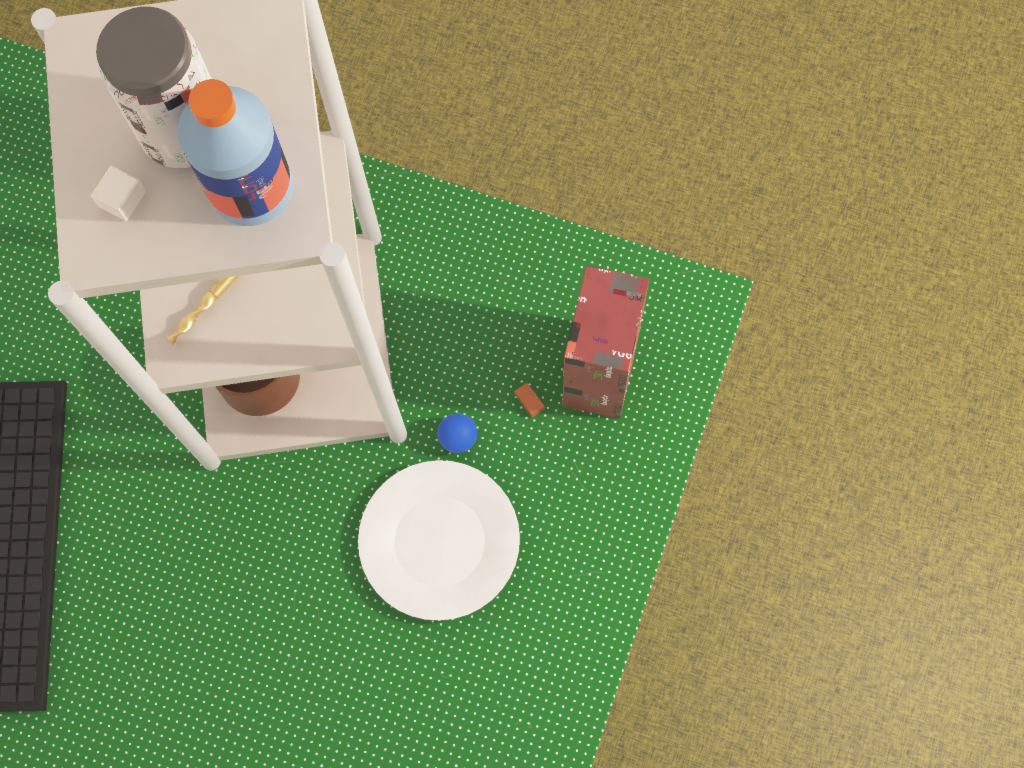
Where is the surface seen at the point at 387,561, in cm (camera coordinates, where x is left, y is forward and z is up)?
(13.3, 163.8, -18.9)

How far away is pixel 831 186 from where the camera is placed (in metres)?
2.640

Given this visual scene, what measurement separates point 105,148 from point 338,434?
549 mm

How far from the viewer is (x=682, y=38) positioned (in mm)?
2726

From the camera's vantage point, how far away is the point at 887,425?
2518 millimetres

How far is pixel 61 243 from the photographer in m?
1.171

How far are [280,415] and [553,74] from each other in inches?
48.38

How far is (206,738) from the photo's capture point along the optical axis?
5.245ft

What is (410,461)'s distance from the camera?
5.505 ft

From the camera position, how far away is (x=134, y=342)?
1.723 meters

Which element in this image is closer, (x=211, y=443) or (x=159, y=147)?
(x=159, y=147)

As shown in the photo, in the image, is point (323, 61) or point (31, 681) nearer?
point (323, 61)

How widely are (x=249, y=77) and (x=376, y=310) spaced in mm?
531

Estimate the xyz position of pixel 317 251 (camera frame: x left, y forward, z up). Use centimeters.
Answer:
(14.7, 116.5, 10.0)

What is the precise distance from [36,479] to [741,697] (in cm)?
120.6

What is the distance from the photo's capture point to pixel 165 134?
1.123 meters

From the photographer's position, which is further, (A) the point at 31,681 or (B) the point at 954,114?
(B) the point at 954,114
